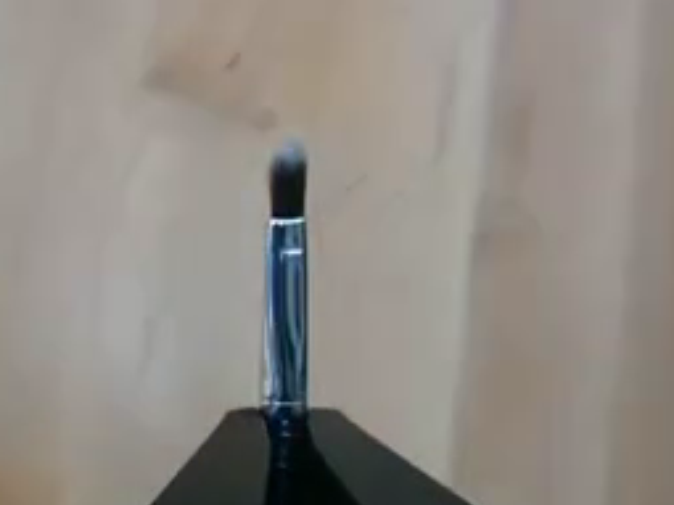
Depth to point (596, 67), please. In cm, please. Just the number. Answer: 24.0
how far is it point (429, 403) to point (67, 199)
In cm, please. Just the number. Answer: 9.7
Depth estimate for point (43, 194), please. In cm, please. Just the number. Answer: 18.6
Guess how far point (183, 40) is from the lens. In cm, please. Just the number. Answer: 20.3
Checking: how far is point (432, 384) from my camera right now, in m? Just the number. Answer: 0.208
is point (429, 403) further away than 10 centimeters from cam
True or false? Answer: true
